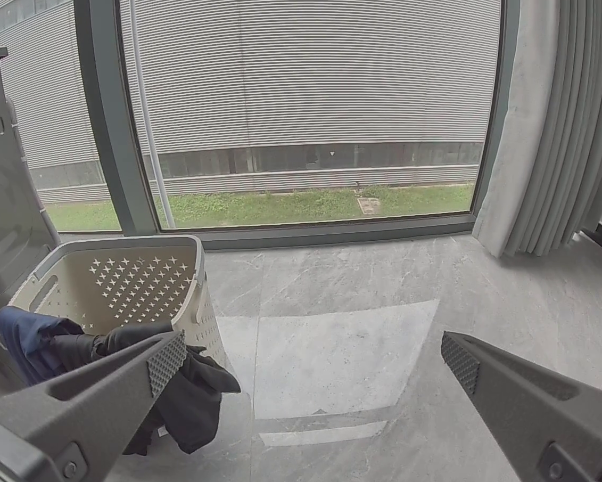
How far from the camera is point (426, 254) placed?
40.79 inches

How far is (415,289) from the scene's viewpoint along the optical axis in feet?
2.92

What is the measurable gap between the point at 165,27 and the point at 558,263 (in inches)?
68.73

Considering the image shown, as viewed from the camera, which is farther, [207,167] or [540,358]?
[207,167]

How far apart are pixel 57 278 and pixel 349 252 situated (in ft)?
3.05

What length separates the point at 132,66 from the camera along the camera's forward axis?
0.76 meters

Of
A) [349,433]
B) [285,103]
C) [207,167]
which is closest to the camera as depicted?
[349,433]

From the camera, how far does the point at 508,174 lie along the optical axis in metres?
0.81

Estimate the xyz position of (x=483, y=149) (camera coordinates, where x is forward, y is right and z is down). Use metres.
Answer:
(1.016, 0.791, -0.373)

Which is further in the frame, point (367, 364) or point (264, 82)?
point (264, 82)

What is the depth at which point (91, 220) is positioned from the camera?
1.07m

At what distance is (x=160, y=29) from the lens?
69.4 centimetres

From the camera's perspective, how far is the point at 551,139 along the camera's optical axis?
671 mm

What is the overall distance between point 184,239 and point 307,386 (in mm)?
446

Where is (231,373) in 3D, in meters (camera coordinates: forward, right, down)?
(0.677, -0.174, 0.341)

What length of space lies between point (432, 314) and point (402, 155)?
0.60 meters

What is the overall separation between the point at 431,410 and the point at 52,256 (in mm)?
918

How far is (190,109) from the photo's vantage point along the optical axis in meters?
0.86

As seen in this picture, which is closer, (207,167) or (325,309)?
(325,309)

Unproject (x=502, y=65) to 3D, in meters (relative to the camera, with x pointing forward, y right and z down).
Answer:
(0.783, 0.792, -0.650)

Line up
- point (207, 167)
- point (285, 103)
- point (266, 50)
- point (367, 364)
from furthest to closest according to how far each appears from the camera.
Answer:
point (207, 167)
point (285, 103)
point (266, 50)
point (367, 364)

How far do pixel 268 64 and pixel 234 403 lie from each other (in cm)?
98.4

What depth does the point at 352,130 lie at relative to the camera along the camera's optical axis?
949 mm
